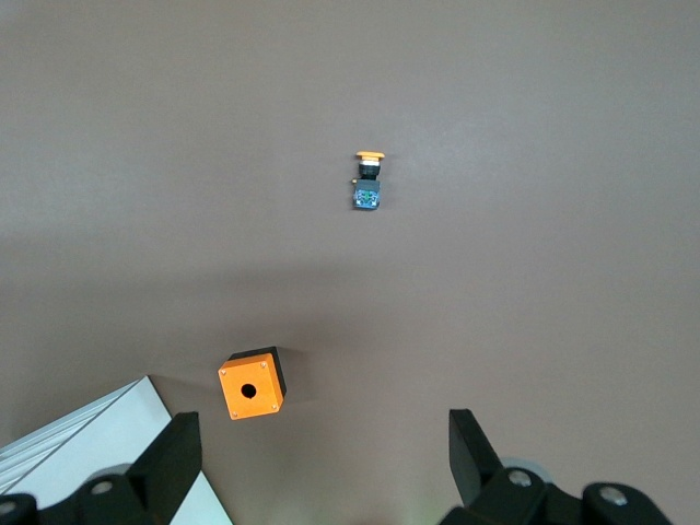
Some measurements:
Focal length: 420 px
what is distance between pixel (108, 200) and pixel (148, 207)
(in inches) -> About 2.4 in.
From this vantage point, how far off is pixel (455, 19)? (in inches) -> About 22.4 in.
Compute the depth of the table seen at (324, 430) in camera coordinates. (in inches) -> About 26.3 in.
